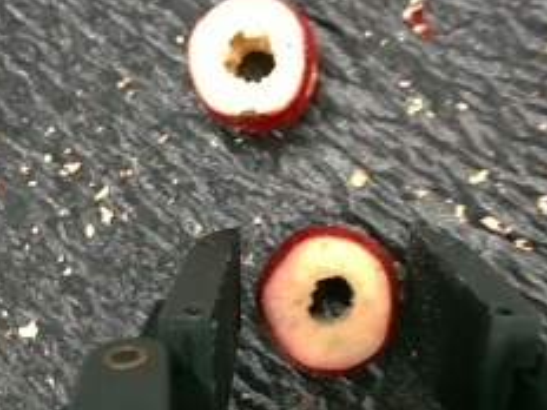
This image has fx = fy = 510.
**Width across the cored fruit slice at 328,300, please. In cm, please. Don't use digits.**
Three centimetres

**depth from camera for the cored fruit slice at 328,300
In cm, please. Don't use digits.**
Eleven centimetres

